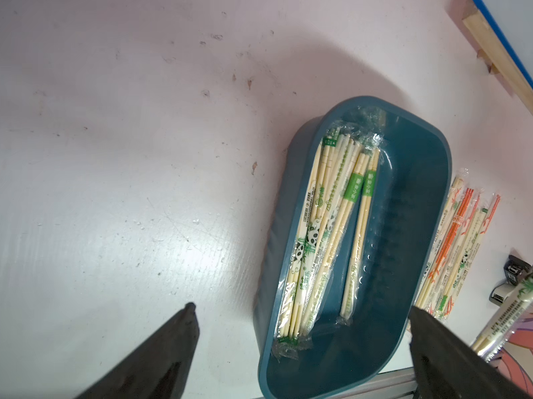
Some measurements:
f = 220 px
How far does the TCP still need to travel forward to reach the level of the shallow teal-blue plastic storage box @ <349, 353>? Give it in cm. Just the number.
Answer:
8.6
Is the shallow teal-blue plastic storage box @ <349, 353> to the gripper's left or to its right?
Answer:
right
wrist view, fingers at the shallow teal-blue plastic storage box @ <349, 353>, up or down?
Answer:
down
